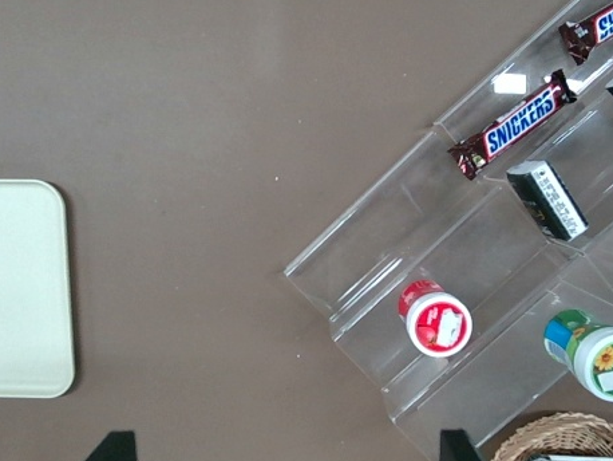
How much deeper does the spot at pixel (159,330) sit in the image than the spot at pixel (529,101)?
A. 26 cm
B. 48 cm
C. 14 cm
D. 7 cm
C
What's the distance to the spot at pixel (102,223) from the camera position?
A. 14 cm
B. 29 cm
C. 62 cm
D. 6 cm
C
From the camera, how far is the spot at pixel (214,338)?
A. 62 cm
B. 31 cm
A
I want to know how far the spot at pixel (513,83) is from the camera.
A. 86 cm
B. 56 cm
B
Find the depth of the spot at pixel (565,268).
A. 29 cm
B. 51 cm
B
